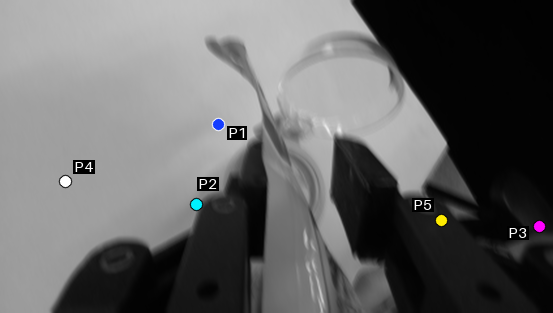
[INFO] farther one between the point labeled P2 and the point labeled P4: point labeled P2
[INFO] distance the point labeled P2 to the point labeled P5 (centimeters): 23.3
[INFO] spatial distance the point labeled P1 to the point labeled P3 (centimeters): 44.0
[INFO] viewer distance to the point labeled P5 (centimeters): 6.8
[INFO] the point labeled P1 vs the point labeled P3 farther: point labeled P3
